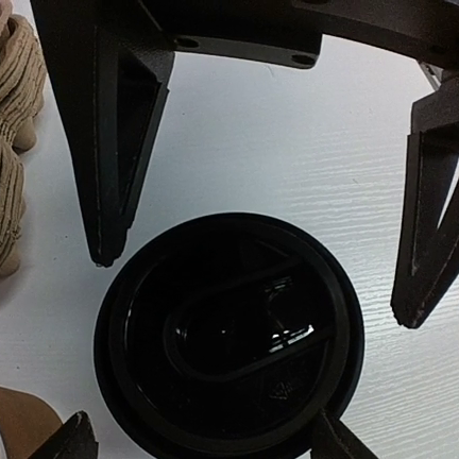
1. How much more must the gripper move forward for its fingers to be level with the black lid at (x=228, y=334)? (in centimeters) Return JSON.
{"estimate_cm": 3.0}
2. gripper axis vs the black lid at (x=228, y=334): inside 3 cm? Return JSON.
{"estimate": true}
